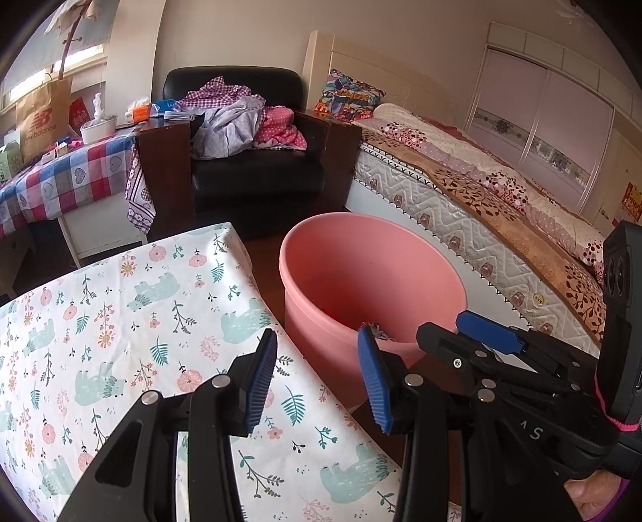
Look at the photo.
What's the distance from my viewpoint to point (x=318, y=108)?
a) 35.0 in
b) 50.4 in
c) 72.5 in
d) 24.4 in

b) 50.4 in

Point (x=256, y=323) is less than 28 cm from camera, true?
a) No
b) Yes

b) Yes

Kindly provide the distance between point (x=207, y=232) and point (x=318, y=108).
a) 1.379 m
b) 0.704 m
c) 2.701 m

a) 1.379 m

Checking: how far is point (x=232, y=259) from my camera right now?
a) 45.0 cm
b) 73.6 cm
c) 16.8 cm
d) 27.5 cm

d) 27.5 cm

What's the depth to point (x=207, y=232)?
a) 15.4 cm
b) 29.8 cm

b) 29.8 cm

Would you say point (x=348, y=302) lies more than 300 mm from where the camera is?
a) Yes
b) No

a) Yes

